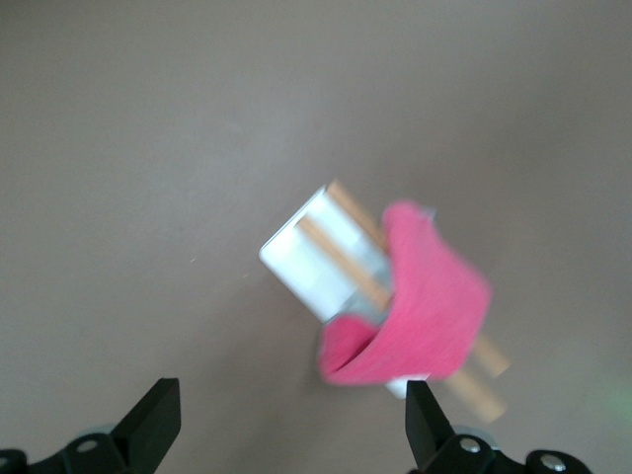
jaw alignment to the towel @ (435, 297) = 10.6 cm to the right / 0.2 cm up.
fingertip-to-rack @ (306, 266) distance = 25.4 cm.
